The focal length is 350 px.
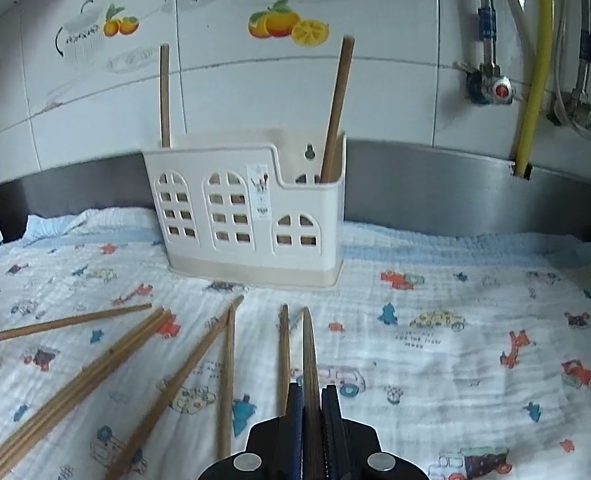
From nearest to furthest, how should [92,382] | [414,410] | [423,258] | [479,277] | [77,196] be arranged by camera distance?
1. [414,410]
2. [92,382]
3. [479,277]
4. [423,258]
5. [77,196]

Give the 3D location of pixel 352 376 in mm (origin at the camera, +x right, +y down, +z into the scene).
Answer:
(42, 98, 239)

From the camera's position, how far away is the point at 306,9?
0.37 m

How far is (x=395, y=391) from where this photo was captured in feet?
0.73

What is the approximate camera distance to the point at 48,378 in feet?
0.79

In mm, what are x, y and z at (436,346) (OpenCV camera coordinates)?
(115, 83, 259)

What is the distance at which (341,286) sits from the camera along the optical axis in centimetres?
34.2

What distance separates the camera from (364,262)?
15.03 inches

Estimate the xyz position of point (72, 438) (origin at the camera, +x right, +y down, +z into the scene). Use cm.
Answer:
(-16.7, 13.5, 18.8)

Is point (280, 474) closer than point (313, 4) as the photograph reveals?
Yes

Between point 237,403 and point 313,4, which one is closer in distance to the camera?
point 237,403

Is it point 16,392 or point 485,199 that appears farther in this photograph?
point 485,199

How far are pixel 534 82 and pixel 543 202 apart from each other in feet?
0.54

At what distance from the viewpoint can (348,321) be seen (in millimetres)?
295

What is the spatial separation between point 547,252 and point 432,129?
0.750 feet

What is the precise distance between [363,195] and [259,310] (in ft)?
0.70

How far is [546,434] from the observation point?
17.0cm

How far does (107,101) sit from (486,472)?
0.62 meters

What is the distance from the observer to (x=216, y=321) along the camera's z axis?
0.30 metres

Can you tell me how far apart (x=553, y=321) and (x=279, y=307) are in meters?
0.27

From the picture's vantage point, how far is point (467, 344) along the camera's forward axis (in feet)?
0.84

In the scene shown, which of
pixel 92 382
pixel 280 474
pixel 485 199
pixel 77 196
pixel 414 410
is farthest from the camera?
pixel 77 196

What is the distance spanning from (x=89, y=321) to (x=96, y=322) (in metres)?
0.01
